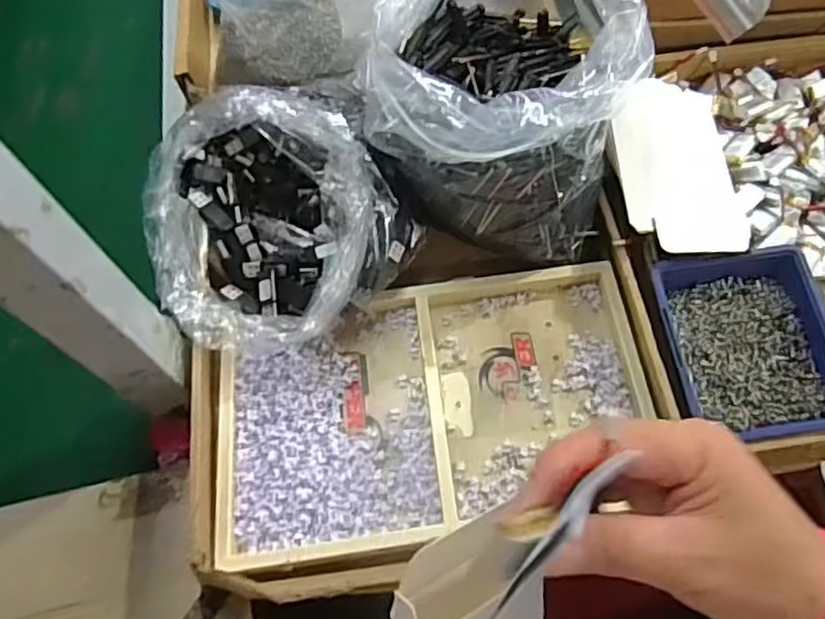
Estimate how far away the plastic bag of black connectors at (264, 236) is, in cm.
56.0
